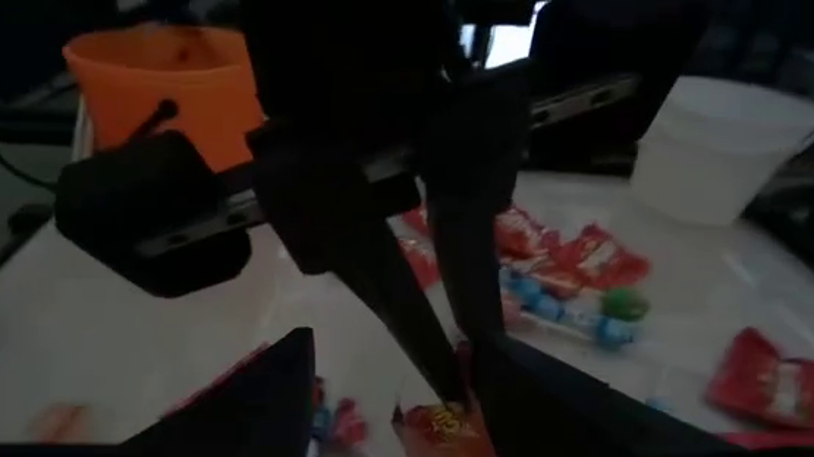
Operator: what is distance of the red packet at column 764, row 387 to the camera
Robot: 30.8 centimeters.
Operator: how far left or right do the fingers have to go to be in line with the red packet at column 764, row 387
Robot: Right by 25.5 centimeters.
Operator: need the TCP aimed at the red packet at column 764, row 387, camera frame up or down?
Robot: Down.
